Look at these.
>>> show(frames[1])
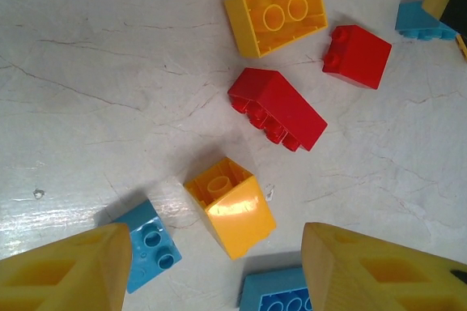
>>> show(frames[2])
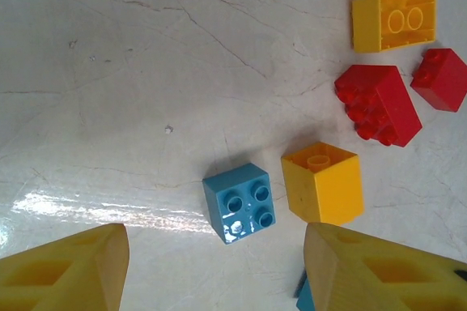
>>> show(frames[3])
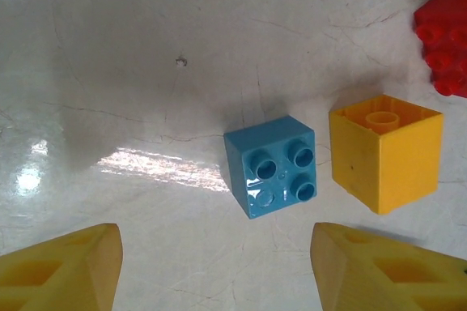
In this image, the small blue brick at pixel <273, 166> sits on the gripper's right.
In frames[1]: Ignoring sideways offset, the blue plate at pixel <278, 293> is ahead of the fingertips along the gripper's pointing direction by 6.4 cm.
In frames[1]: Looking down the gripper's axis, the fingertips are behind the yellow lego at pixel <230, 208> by 5.8 cm.
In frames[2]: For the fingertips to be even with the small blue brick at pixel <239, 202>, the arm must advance 6.1 cm.
